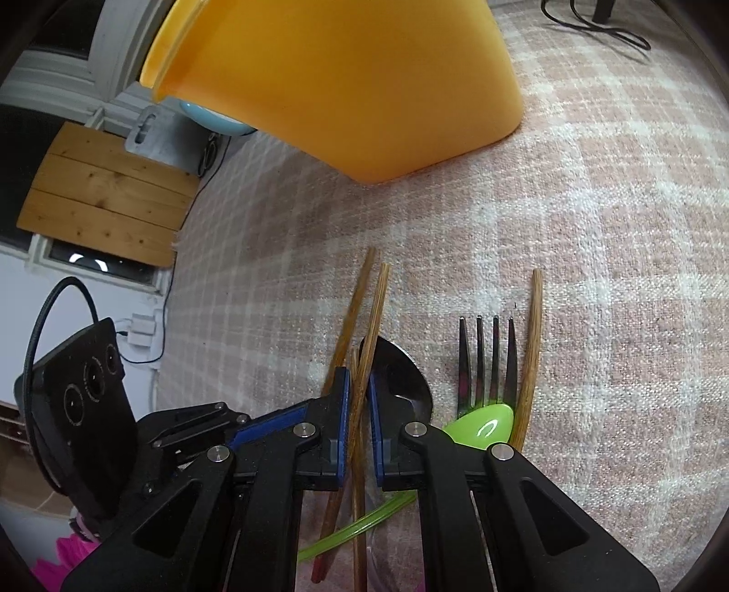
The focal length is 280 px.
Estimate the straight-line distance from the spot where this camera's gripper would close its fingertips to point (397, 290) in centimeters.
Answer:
4.7

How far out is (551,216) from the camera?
9.3 centimetres

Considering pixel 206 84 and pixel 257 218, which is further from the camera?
pixel 257 218

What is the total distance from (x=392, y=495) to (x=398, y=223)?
14.1 centimetres

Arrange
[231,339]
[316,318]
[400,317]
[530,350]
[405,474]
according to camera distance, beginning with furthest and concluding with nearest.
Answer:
[231,339] → [316,318] → [400,317] → [530,350] → [405,474]

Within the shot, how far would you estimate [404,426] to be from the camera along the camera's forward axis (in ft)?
0.262

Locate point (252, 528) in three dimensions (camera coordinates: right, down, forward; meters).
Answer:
(-0.023, 0.048, 0.042)

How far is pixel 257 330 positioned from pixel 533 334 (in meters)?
0.194

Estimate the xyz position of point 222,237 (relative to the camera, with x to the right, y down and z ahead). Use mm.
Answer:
(-174, -82, 319)

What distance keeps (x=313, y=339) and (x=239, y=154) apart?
0.361 meters

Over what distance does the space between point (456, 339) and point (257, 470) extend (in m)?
0.091

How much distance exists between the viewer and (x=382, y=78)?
7.9 centimetres

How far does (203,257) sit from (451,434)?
0.390m

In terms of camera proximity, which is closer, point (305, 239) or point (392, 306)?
point (392, 306)

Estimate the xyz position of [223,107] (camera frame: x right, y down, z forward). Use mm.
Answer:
(-59, -84, 88)

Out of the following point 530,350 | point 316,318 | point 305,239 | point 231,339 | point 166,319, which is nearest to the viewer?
point 530,350

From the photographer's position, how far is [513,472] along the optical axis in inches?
2.19

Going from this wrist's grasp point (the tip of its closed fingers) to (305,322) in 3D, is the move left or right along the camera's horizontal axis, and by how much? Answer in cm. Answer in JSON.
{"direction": "left", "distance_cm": 3.6}

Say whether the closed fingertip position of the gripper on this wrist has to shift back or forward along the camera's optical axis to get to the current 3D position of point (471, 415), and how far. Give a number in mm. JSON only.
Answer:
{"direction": "back", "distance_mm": 32}

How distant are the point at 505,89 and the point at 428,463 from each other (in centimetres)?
14.4

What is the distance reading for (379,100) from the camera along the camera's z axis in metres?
0.091

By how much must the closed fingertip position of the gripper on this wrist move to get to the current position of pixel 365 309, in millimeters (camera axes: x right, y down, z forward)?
(2, -33, 19)

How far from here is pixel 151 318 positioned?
45.0 cm

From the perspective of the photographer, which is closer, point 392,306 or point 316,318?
point 392,306

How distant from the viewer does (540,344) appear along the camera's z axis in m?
0.090

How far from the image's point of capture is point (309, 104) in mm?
92

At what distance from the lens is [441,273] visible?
12.4 centimetres
